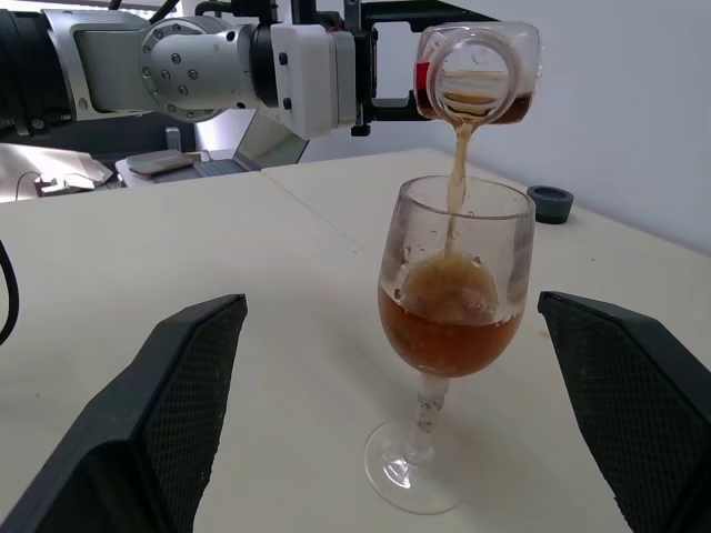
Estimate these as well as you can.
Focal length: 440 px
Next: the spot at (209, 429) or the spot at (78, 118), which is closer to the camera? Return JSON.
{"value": "spot at (209, 429)"}
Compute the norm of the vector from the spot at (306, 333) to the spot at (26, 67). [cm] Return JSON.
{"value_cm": 25.1}
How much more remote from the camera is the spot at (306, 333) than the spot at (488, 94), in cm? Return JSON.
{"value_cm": 18.5}
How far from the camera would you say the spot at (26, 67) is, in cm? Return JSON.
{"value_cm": 22.5}
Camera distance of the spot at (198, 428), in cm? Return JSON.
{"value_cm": 7.3}
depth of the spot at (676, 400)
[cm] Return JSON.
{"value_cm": 6.2}
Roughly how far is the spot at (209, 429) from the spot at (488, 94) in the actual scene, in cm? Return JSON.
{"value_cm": 16.6}
